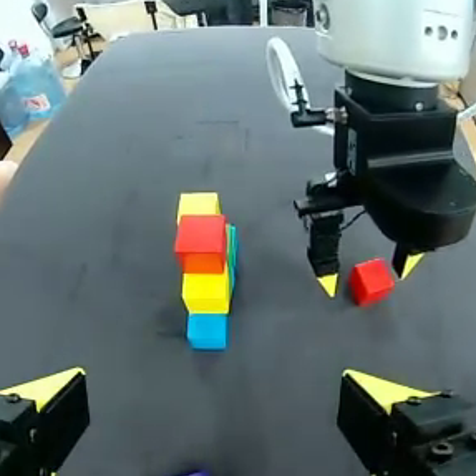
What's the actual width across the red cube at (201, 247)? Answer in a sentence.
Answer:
I'd estimate 0.033 metres.
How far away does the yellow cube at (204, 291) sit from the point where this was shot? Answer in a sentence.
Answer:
The yellow cube at (204, 291) sits about 0.237 metres away.
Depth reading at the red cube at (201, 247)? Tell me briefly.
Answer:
Maybe 0.222 metres.
